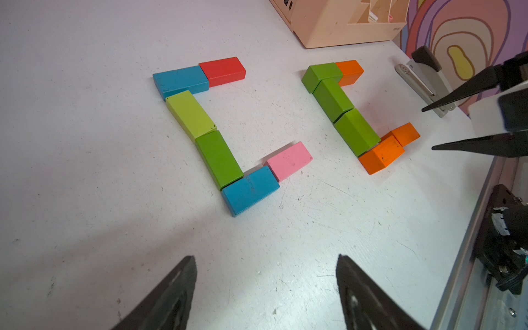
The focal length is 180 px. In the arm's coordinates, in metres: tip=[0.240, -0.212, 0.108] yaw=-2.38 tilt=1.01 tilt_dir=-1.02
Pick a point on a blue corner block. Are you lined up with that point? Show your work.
Blue corner block: pixel (248, 190)
Spot straight below the gripper: (233, 268)
Gap right in the image ≈ 0.008 m
Gap up in the image ≈ 0.069 m
Image right, in the arm's axes = (cos(yaw), sin(yaw)) = (cos(-2.38), sin(-2.38)) = (-0.724, -0.690)
Image up, in the arm's axes = (-sin(yaw), cos(yaw)) = (0.690, -0.724)
Move = gap right × image right + gap up × image up = 0.008 × (-0.724, -0.690) + 0.069 × (0.690, -0.724) = (0.042, -0.055) m
New position = tip + move = (0.240, -0.212) + (0.042, -0.055) = (0.282, -0.267) m
Length of the move = √(0.042² + (-0.055)²) = 0.069 m
Lined up (within 0.02 m)? 0.069 ≥ 0.02, so no
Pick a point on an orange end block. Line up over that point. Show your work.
Orange end block: pixel (406, 134)
Spot straight below the gripper: (233, 268)
Gap right in the image ≈ 0.262 m
Gap up in the image ≈ 0.180 m
Image right, in the arm's axes = (cos(yaw), sin(yaw)) = (cos(-2.38), sin(-2.38)) = (-0.724, -0.690)
Image up, in the arm's axes = (-sin(yaw), cos(yaw)) = (0.690, -0.724)
Move = gap right × image right + gap up × image up = 0.262 × (-0.724, -0.690) + 0.180 × (0.690, -0.724) = (-0.065, -0.311) m
New position = tip + move = (0.240, -0.212) + (-0.065, -0.311) = (0.175, -0.523) m
Length of the move = √((-0.065)² + (-0.311)²) = 0.318 m
Lined up before the move (within 0.02 m)? 0.318 ≥ 0.02, so no
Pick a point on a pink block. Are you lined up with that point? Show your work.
Pink block: pixel (290, 161)
Spot straight below the gripper: (233, 268)
Gap right in the image ≈ 0.058 m
Gap up in the image ≈ 0.110 m
Image right, in the arm's axes = (cos(yaw), sin(yaw)) = (cos(-2.38), sin(-2.38)) = (-0.724, -0.690)
Image up, in the arm's axes = (-sin(yaw), cos(yaw)) = (0.690, -0.724)
Move = gap right × image right + gap up × image up = 0.058 × (-0.724, -0.690) + 0.110 × (0.690, -0.724) = (0.034, -0.120) m
New position = tip + move = (0.240, -0.212) + (0.034, -0.120) = (0.274, -0.332) m
Length of the move = √(0.034² + (-0.120)²) = 0.125 m
Lined up (within 0.02 m)? 0.125 ≥ 0.02, so no
